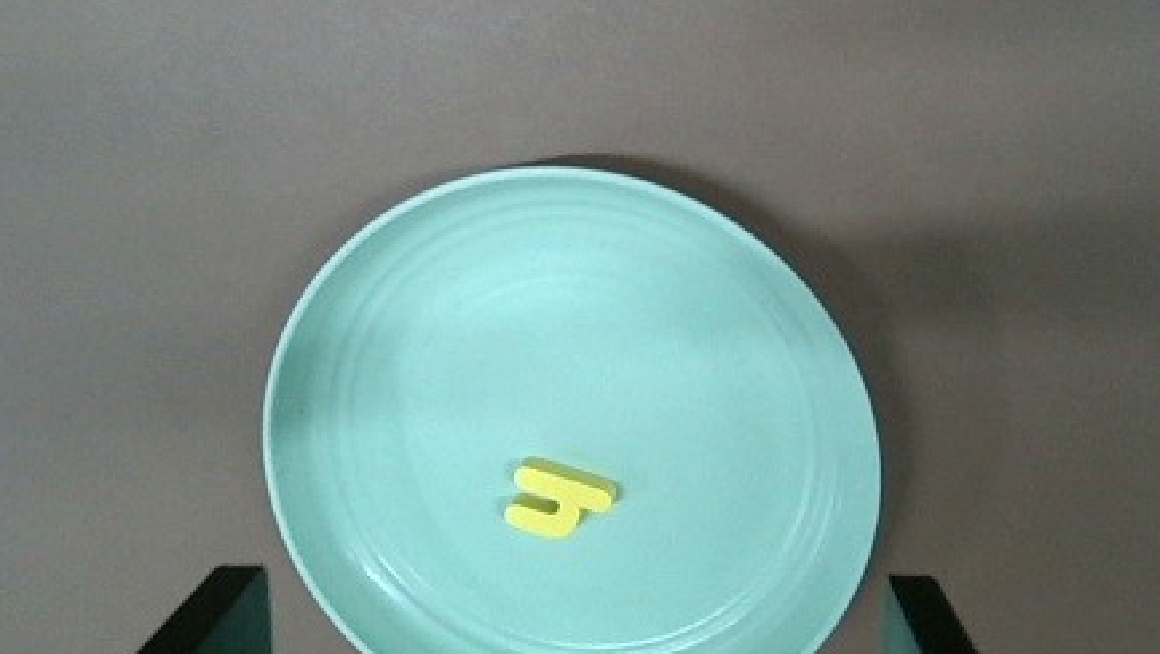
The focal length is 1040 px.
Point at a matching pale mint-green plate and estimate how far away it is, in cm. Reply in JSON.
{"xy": [577, 317], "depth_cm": 33.9}
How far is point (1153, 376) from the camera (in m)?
0.33
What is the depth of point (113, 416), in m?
0.38
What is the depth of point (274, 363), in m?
0.33
